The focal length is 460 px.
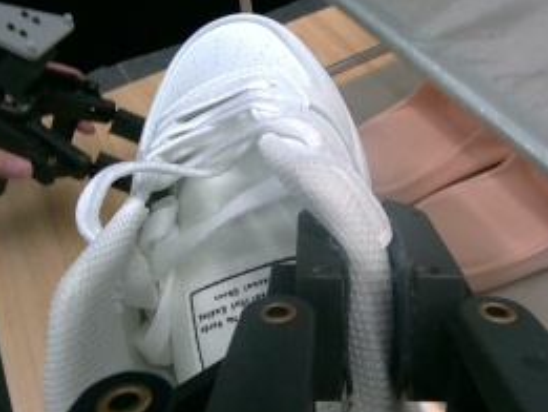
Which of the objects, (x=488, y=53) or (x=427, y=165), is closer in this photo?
(x=488, y=53)

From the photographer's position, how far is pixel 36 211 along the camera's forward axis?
44.7cm

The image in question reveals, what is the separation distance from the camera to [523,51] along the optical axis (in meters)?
0.226

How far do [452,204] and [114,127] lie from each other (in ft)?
0.938

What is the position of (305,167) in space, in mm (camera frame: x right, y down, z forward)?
(7, -8, 94)

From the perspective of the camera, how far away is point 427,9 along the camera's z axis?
25.1 centimetres

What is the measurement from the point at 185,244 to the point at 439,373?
86 mm

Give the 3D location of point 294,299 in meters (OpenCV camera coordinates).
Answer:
(0.004, 0.015, 0.075)

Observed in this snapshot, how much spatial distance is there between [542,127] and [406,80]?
320mm

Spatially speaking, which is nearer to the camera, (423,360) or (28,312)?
(423,360)

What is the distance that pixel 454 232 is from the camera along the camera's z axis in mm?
343

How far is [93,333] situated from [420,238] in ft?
0.234

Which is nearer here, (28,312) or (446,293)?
(446,293)

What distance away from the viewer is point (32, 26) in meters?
0.325

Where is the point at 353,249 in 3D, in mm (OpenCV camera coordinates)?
(15, 8, 87)

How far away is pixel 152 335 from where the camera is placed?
12.6cm

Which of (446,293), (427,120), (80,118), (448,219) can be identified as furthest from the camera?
(427,120)

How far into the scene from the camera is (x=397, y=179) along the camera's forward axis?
0.379 metres

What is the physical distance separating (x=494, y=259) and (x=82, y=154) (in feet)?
1.016

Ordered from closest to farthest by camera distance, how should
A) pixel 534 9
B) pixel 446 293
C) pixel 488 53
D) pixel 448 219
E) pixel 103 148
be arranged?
pixel 446 293
pixel 488 53
pixel 534 9
pixel 448 219
pixel 103 148

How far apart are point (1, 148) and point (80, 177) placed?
5.2 cm

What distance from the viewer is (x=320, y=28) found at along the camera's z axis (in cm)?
56.8

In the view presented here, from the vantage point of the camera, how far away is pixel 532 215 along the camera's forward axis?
1.145 ft
